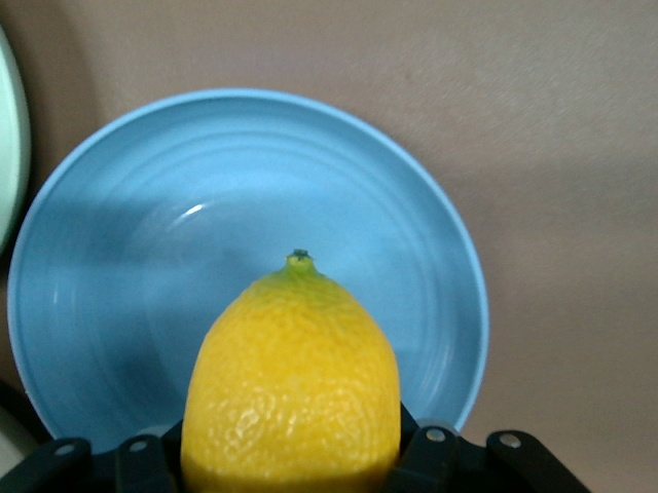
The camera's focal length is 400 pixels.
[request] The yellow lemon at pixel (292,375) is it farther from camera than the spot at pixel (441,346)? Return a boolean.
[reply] false
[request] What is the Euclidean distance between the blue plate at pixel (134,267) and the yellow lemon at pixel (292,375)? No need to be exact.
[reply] approximately 0.11 m
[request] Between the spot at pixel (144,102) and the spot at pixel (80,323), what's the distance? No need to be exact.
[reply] approximately 0.10 m
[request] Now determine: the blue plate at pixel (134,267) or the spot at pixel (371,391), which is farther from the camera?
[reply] the blue plate at pixel (134,267)
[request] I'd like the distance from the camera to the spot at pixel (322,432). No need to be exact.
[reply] approximately 0.09 m
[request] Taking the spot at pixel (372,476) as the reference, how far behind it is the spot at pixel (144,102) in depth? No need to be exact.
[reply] approximately 0.08 m
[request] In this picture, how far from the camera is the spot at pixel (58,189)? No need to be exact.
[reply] approximately 0.15 m
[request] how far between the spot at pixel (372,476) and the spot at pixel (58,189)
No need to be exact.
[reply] approximately 0.15 m
